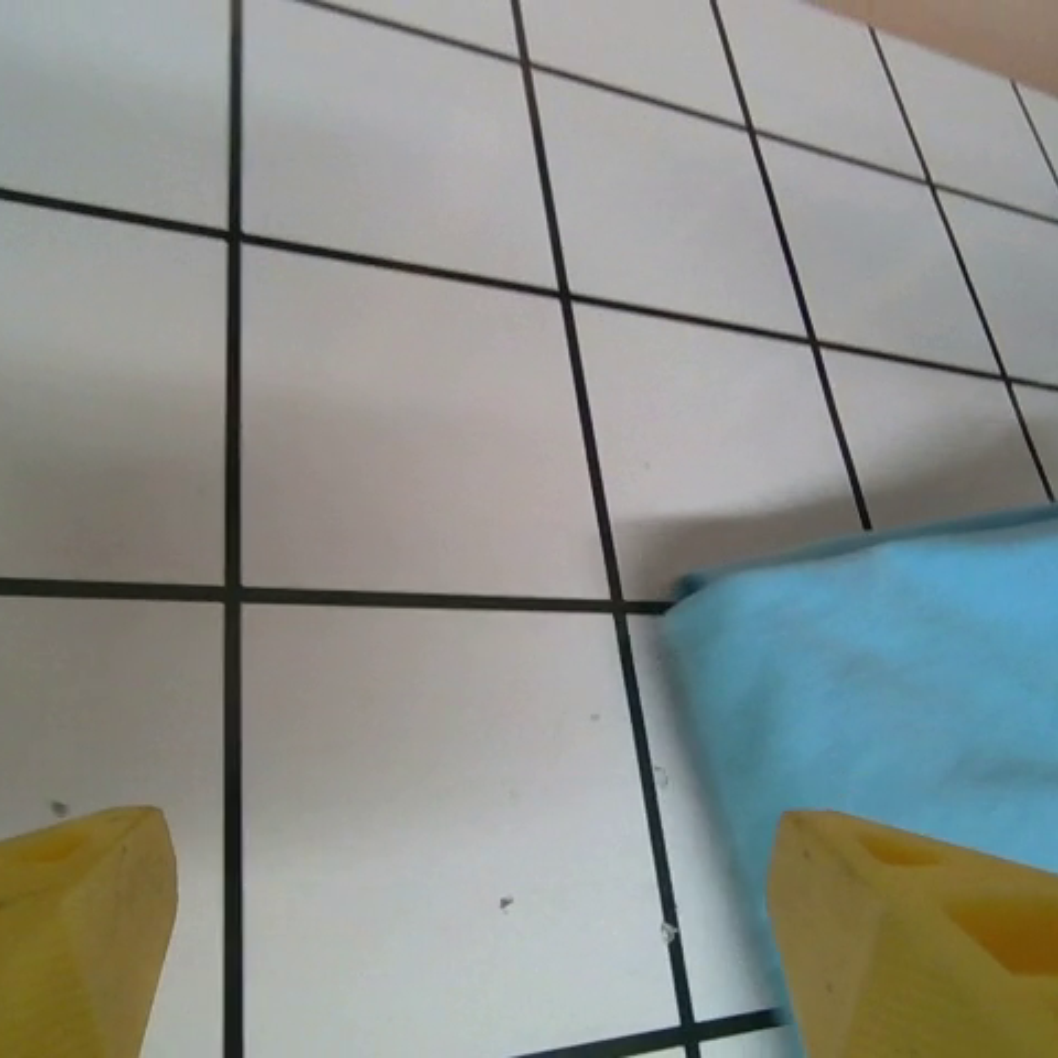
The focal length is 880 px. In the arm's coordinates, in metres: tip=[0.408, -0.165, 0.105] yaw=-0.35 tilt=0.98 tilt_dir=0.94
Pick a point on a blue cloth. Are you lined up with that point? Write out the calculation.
Blue cloth: at (955, 682)
Going straight down, the gripper lands at: (281, 903)
Gap right in the picture: about 0.168 m
Gap up in the picture: about 0.057 m
Picture right, in the arm's axes = (cos(yaw), sin(yaw)) = (cos(-0.35), sin(-0.35)) = (0.939, -0.343)
Picture up, in the arm's axes = (-sin(yaw), cos(yaw)) = (0.343, 0.939)
Move = gap right * picture right + gap up * picture up = 0.168 * (0.939, -0.343) + 0.057 * (0.343, 0.939) = (0.177, -0.004) m
New position = tip + move = (0.408, -0.165) + (0.177, -0.004) = (0.585, -0.169) m
Distance to move = sqrt(0.177^2 + (-0.004)^2) = 0.177 m
Lined up (within 0.02 m)? 0.177 >= 0.02, so no
